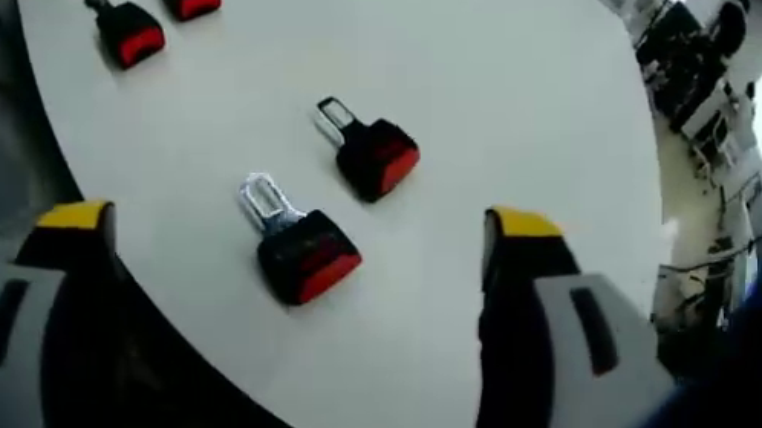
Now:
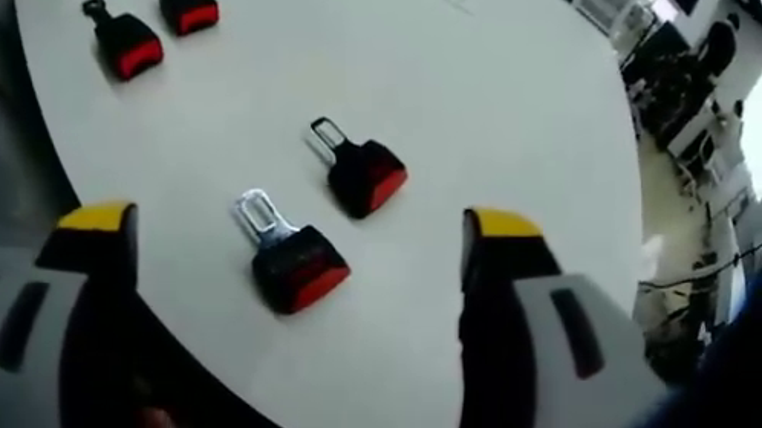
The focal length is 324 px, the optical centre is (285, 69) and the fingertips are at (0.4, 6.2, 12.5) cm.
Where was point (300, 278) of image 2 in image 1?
[308, 267]
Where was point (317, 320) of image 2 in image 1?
[327, 311]
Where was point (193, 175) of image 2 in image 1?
[195, 160]
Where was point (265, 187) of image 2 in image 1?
[270, 170]
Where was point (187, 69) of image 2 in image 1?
[189, 55]
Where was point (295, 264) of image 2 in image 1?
[303, 251]
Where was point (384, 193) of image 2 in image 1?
[396, 175]
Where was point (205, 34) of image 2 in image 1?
[208, 19]
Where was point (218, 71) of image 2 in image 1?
[220, 55]
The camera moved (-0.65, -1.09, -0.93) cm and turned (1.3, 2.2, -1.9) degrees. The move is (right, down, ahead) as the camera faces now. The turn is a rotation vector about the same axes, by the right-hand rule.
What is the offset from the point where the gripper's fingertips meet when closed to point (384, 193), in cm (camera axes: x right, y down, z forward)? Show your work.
Same point in image 1: (396, 175)
Lens distortion: small
Corrected for the turn = (396, 175) rotated by (-1.3, -2.2, 1.9) degrees = (379, 185)
Parallax in y = 185 - 193 = -8 px, too small to triangulate
Depth ≈ 22.5 cm
Right of the camera ≈ 7.5 cm
Down from the camera ≈ 9.4 cm
Offset = (right, down, depth) - fingertips = (7.5, 9.4, 22.5) - (0.4, 6.2, 12.5) = (7.1, 3.2, 10.0) cm
Would the fingertips close on that exact spot? no
